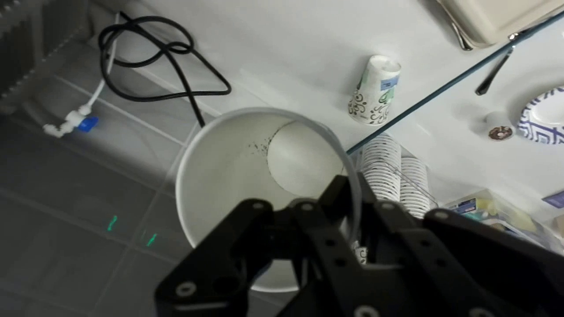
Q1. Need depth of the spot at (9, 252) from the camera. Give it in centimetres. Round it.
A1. 42

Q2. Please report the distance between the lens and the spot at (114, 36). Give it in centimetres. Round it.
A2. 53

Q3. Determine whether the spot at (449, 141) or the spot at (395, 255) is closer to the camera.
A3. spot at (395, 255)

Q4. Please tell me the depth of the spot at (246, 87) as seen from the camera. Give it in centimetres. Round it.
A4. 74

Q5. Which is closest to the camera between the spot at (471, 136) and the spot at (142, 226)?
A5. spot at (142, 226)

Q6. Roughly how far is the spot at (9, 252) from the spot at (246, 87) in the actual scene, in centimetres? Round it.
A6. 50

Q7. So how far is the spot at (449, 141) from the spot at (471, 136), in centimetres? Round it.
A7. 4

